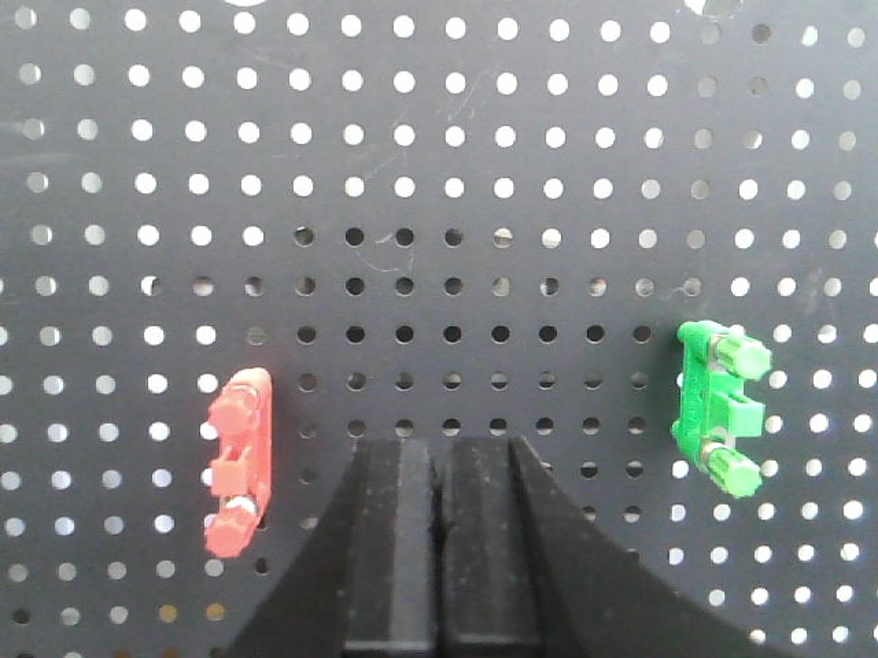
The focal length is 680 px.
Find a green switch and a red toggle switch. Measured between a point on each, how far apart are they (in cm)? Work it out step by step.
Green switch: at (720, 410), depth: about 20.1 cm
Red toggle switch: at (240, 458), depth: about 19.5 cm
Gap across the image: about 14.0 cm
Depth gap = 20.1 - 19.5 = 0.6 cm
Distance = sqrt(gap across the image^2 + depth gap^2) = sqrt(14.0^2 + 0.6^2) = 14.0 cm
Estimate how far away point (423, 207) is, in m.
0.217
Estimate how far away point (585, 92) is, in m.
0.215
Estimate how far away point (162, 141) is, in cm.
20.9
